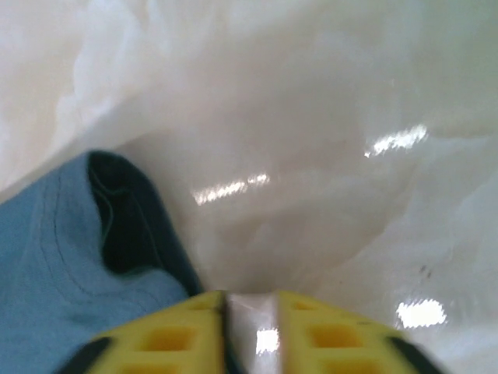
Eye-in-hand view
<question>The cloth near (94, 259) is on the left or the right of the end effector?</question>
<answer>Left</answer>
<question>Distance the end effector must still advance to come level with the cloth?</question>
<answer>Around 1.0 cm</answer>
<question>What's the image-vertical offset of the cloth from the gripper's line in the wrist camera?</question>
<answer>1.0 cm up</answer>
